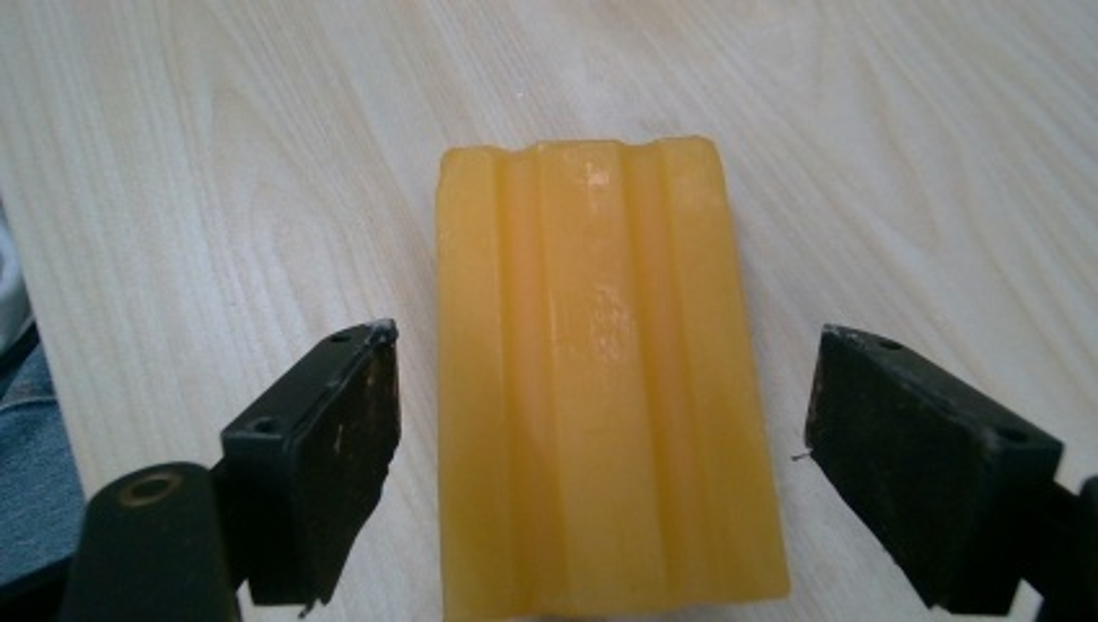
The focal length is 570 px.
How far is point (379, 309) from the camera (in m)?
0.159
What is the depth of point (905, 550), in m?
0.074
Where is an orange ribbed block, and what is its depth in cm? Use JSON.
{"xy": [602, 377], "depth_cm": 12.5}
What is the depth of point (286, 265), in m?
0.162
